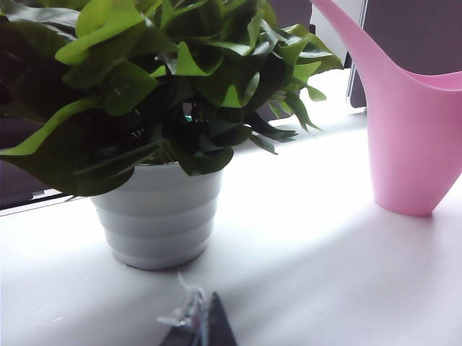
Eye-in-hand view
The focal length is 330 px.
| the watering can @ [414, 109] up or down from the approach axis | down |
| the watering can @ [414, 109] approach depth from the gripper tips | 0.30 m |
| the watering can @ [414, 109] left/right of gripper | right |
